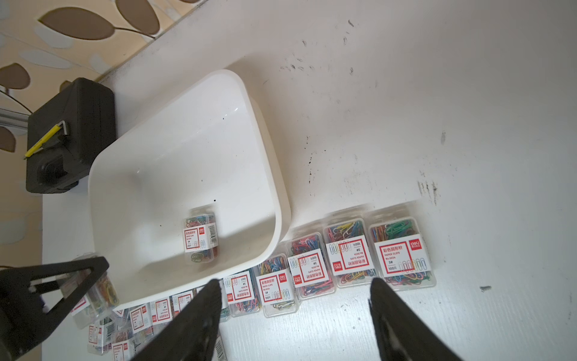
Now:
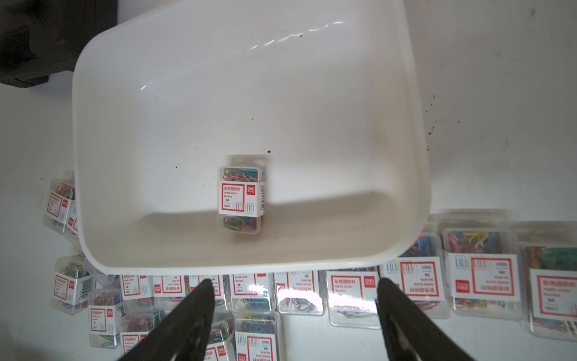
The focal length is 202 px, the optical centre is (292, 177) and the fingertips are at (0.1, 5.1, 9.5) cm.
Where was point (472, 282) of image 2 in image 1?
[342, 262]
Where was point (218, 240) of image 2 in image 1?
[190, 272]
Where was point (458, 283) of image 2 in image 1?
[334, 264]
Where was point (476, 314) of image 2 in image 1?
[353, 285]
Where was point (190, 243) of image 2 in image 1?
[171, 279]
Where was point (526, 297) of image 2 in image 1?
[378, 264]
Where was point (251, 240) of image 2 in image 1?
[211, 266]
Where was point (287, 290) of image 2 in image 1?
[234, 297]
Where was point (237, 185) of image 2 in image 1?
[193, 229]
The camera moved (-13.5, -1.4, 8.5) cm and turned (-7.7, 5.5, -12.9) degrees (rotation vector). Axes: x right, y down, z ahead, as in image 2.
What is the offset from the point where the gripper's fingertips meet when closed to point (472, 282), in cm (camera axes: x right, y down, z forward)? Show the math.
Match in image 1: (342, 262)
Lens distortion: small
With the camera's turn undone = (342, 262) rotated by (7.7, -5.5, 12.9) degrees = (304, 237)
Shift in x = 304 - 472 = -168 px
Pixels from centre = 304 - 292 = 12 px
Depth = (focal length * move right - pixels from centre * move ahead) / shift = (202 * (-13.5) - 12 * 8.5) / (-168) = (-2727 - 102) / (-168) = -2829 / (-168) = 16.8 cm
Right of the camera ~ 15.0 cm
Down from the camera ~ 8.2 cm
From the fingertips = (right, down, depth) - fingertips = (15.0, 8.2, 16.8) - (0.1, 5.1, 9.5) = (14.9, 3.1, 7.3) cm
Between the fingers? no
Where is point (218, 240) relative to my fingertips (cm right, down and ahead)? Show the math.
Match in image 1: (190, 272)
Lens distortion: small
With the camera's turn undone = (190, 272) rotated by (7.7, -5.5, 12.9) degrees = (154, 218)
Shift in x = 154 - 218 = -64 px
Pixels from centre = 154 - 292 = -138 px
Depth = (focal length * move right - pixels from centre * move ahead) / shift = (202 * (-13.5) - (-138) * 8.5) / (-64) = (-2727 - (-1173)) / (-64) = -1554 / (-64) = 24.3 cm
Right of the camera ~ -9.1 cm
Down from the camera ~ 7.1 cm
From the fingertips = (right, down, depth) - fingertips = (-9.1, 7.1, 24.3) - (0.1, 5.1, 9.5) = (-9.2, 2.0, 14.8) cm
Between the fingers? no
